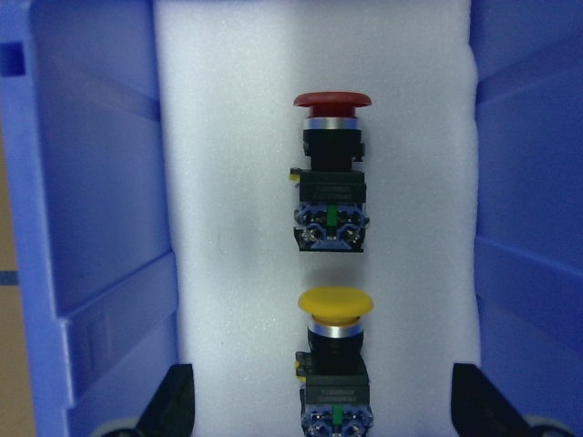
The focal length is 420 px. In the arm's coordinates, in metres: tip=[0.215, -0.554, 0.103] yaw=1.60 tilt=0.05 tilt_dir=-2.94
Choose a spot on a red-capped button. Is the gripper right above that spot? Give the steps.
Red-capped button: pixel (332, 195)
Spot straight below the gripper: (320, 328)
Offset right in the image: about 0.007 m
Offset up in the image: about 0.067 m
Image right, in the arm's axes = (cos(yaw), sin(yaw)) = (cos(1.60), sin(1.60)) = (-0.029, 1.000)
Image up, in the arm's axes = (-sin(yaw), cos(yaw)) = (-1.000, -0.029)
Move = offset right * image right + offset up * image up = 0.007 * (-0.029, 1.000) + 0.067 * (-1.000, -0.029) = (-0.067, 0.005) m
Goal = tip + move = (0.215, -0.554) + (-0.067, 0.005) = (0.148, -0.549) m
Length of the move = sqrt((-0.067)^2 + 0.005^2) = 0.067 m
Lined up (within 0.02 m)? 0.067 >= 0.02, so no
